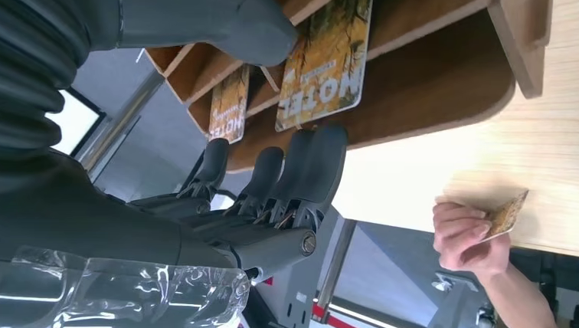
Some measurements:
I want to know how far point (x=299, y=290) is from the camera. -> 137.0 cm
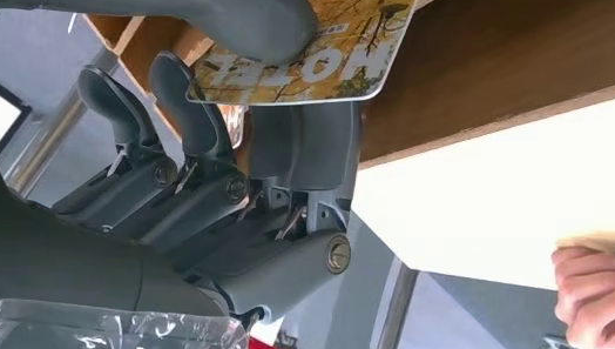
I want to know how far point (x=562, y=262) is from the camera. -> 43.8 cm
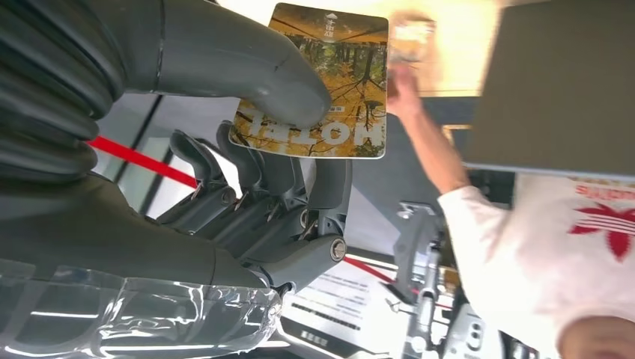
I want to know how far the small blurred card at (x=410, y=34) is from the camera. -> 44.1 cm
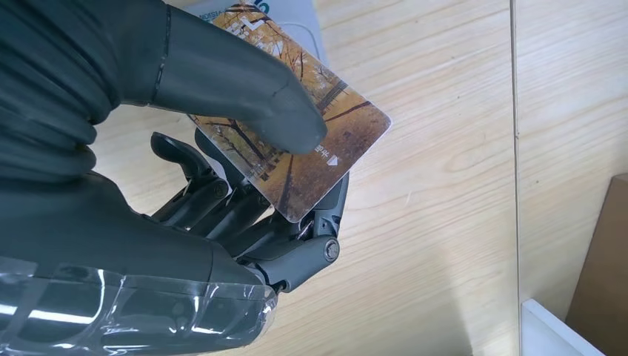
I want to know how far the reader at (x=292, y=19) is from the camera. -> 19.8 cm
